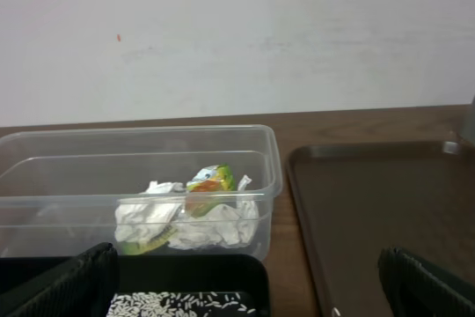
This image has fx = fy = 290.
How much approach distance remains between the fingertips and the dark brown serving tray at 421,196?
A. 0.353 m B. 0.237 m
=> B
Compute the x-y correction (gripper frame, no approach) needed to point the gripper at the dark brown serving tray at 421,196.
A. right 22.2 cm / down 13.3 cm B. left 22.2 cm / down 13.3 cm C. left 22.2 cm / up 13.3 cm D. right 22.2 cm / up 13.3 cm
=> A
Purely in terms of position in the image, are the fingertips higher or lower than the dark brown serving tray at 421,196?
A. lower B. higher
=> A
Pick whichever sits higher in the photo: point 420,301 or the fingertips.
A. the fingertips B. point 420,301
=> A
